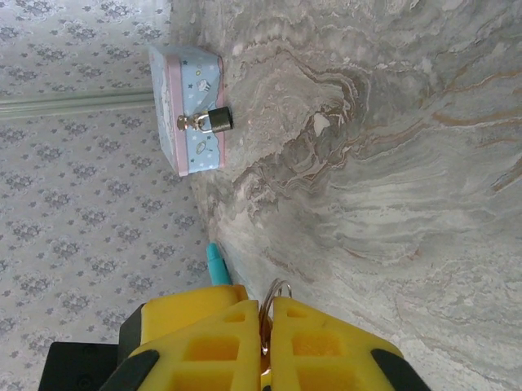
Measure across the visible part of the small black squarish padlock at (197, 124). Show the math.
Physical span ≈ 7.7 cm
Edges: (178, 128), (231, 117)
Span in pixels = sqrt((231 - 178)^2 + (128 - 117)^2) = 54 px
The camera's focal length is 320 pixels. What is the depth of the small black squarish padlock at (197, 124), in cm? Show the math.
Distance from the camera = focal length * physical span / span in pixels = 320 * 7.7 / 54 = 45.6 cm
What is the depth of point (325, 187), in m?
0.281
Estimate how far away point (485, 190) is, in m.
0.158
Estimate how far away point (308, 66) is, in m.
0.266
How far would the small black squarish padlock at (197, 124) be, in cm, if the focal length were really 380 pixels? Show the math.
Distance from the camera = focal length * physical span / span in pixels = 380 * 7.7 / 54 = 54.2 cm
